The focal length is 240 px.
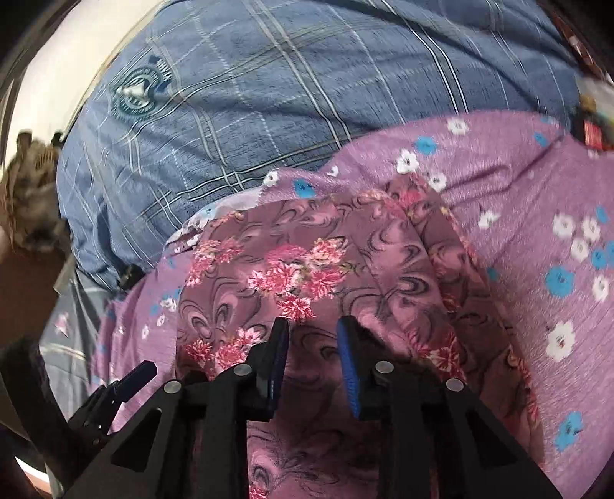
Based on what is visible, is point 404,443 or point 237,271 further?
point 237,271

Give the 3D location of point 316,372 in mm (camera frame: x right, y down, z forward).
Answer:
(2, 51, 102)

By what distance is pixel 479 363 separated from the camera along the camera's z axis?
0.082 m

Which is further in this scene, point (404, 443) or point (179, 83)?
point (179, 83)

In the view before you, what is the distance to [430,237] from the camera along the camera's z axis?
0.438 feet

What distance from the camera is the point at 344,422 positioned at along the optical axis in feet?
0.281

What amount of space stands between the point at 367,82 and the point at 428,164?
119 millimetres

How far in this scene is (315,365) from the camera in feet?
0.343

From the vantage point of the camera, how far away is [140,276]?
0.425 m

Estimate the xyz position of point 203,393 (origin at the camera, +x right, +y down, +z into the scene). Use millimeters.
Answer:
(-38, 45, 67)

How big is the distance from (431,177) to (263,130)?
0.195m

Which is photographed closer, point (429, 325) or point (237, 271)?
point (429, 325)

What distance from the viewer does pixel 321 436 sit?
83 millimetres

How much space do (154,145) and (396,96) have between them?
336mm

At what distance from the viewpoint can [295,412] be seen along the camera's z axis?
0.300 ft

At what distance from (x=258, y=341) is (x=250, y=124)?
0.246m

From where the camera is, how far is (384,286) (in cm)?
10.3

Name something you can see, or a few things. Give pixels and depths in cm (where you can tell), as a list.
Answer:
- lilac cloth [518,192]
- mauve garment [307,250]: 14.2 cm
- pale wall [58,46]
